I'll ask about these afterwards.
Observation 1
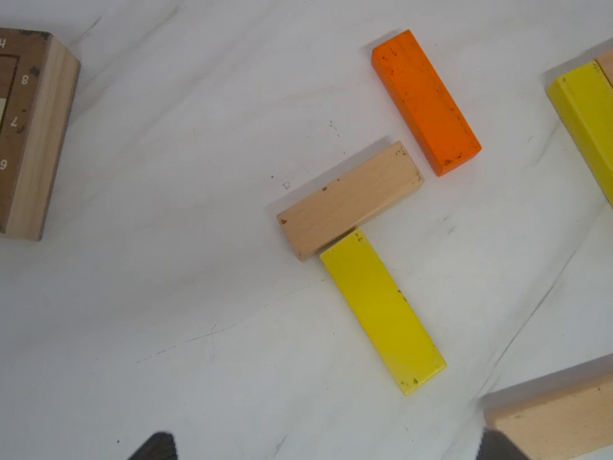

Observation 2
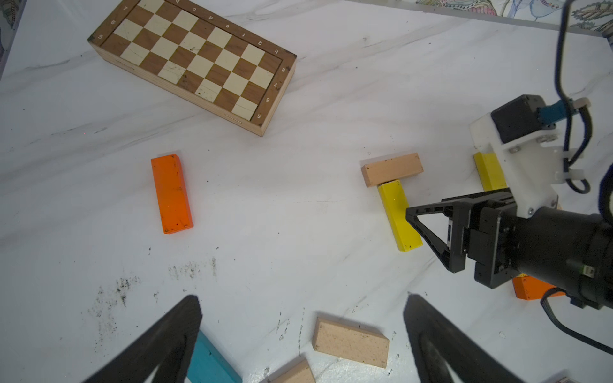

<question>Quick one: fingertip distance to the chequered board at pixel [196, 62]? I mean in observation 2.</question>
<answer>roughly 12.3 inches</answer>
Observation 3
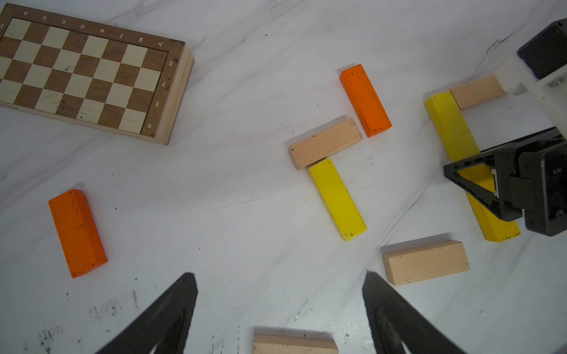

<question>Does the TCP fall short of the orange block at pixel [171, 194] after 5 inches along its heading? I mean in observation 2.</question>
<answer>yes</answer>
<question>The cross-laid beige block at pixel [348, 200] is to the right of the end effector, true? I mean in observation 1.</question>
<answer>yes</answer>
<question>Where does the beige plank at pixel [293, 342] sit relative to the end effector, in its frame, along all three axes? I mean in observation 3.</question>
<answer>0.5 inches to the right / 6.2 inches down / 1.9 inches forward</answer>
